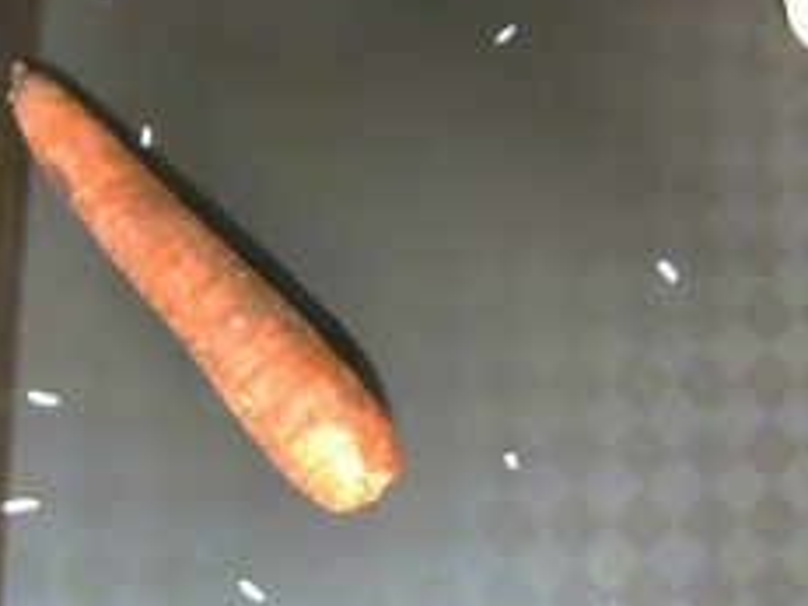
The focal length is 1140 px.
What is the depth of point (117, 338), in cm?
27.2
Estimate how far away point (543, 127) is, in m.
0.301
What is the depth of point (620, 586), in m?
0.285
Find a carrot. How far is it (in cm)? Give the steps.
Position in the image: (302, 401)
Endpoints: (40, 75), (376, 496)
Size in pixels = √((376 − 40)² + (496 − 75)²) = 539 px
Physical size ≈ 12.8 cm
Distance from the camera = focal length × physical size / size in pixels = 1140 × 12.8 / 539 = 27.1 cm
